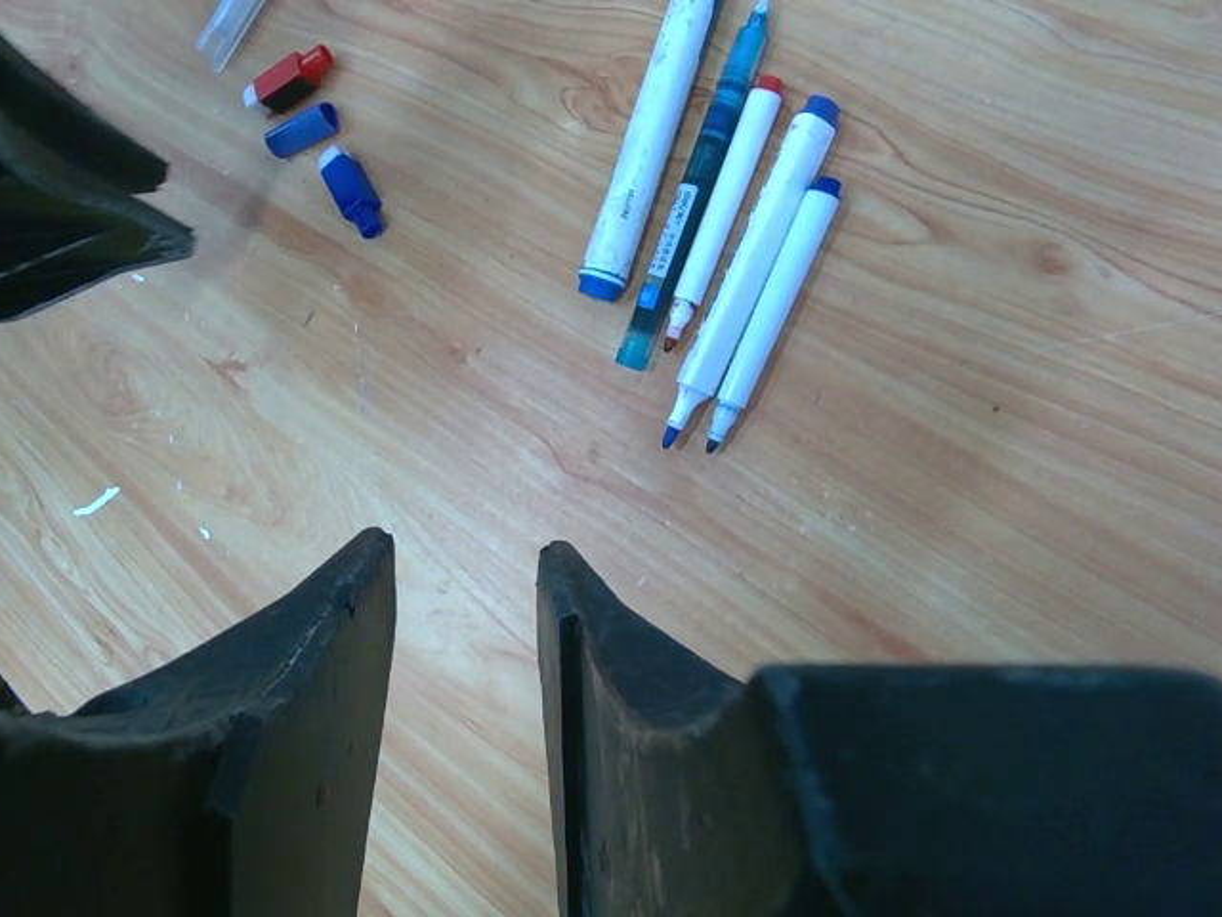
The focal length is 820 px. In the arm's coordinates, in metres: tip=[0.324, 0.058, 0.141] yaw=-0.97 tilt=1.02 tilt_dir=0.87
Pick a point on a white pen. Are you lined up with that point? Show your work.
White pen: pixel (816, 214)
Spot straight below the gripper: (643, 540)
Error right in the image ≈ 0.057 m
Error up in the image ≈ 0.093 m
Image right, in the arm's axes = (cos(yaw), sin(yaw)) = (cos(-0.97), sin(-0.97)) = (0.565, -0.825)
Image up, in the arm's axes = (-sin(yaw), cos(yaw)) = (0.825, 0.565)
Move = error right * image right + error up * image up = 0.057 * (0.565, -0.825) + 0.093 * (0.825, 0.565) = (0.109, 0.006) m
Target = tip + move = (0.324, 0.058) + (0.109, 0.006) = (0.433, 0.064) m
Distance to move = sqrt(0.109^2 + 0.006^2) = 0.109 m
Lined up (within 0.02 m)? 0.109 >= 0.02, so no
